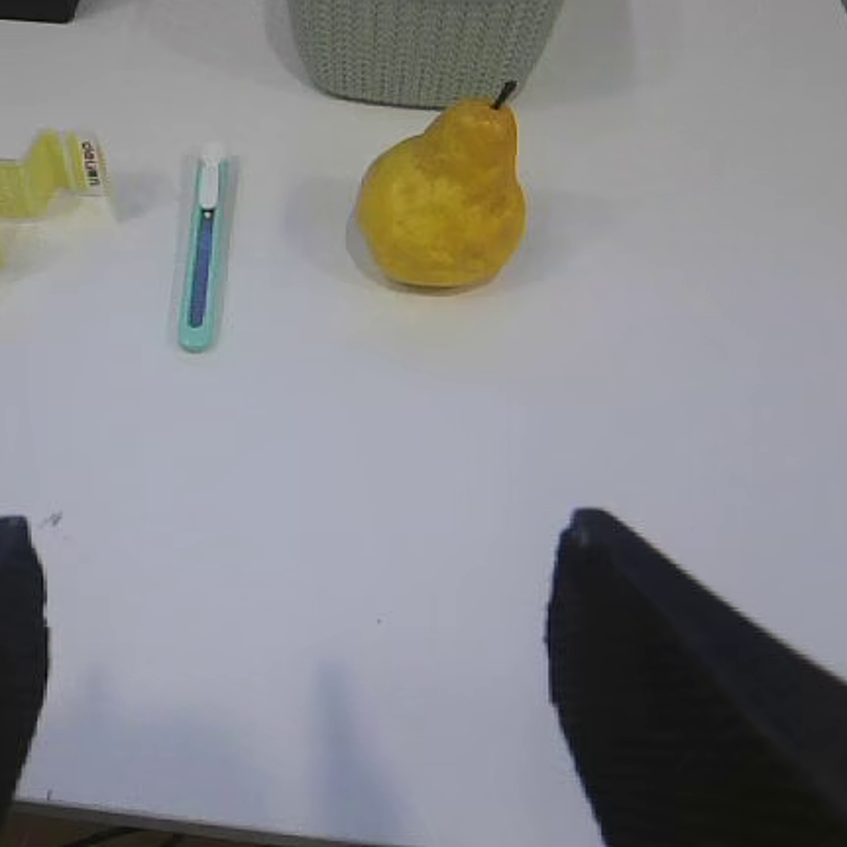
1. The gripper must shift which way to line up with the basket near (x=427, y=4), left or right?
Right
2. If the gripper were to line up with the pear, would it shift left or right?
Right
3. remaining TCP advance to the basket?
38.7 centimetres
